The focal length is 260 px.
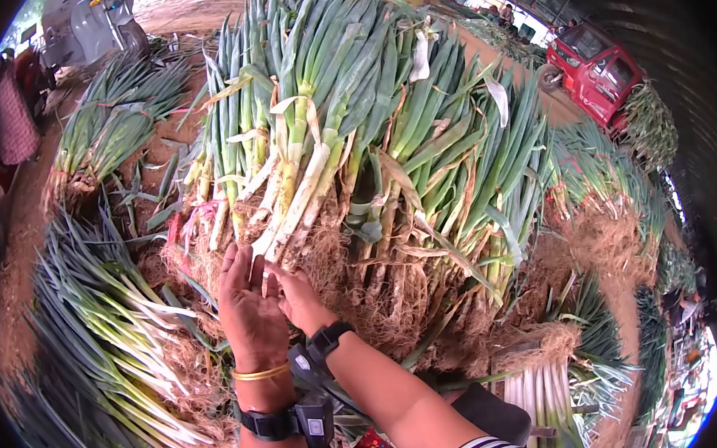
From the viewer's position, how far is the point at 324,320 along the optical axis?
35.0 cm

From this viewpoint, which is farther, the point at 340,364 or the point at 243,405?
the point at 340,364

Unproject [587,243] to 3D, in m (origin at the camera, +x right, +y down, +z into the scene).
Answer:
(1.481, 0.124, 1.194)

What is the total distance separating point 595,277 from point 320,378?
1.81m

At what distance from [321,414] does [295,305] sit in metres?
0.20

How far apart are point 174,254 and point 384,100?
698 mm

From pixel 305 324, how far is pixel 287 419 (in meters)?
0.17

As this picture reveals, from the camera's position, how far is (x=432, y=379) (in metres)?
0.75

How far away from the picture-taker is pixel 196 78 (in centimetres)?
106.5

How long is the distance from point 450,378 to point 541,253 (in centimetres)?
85.9

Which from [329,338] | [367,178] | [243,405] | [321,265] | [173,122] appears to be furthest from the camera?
[173,122]

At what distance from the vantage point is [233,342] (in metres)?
0.21

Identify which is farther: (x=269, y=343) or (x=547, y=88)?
(x=547, y=88)

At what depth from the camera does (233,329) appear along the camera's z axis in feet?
0.68

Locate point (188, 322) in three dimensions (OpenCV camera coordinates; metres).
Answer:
(-0.475, 0.275, 0.580)

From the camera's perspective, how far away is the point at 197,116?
1019 mm

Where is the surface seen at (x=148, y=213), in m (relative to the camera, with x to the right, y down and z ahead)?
(-0.788, -0.041, 0.741)

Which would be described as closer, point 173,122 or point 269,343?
point 269,343

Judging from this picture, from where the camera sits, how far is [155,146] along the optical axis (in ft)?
2.84

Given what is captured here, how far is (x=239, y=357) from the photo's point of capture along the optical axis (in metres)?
0.21

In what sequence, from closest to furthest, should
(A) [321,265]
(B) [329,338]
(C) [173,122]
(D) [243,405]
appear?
(D) [243,405] < (B) [329,338] < (A) [321,265] < (C) [173,122]

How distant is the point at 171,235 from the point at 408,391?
2.192ft

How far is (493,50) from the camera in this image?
114.19 inches
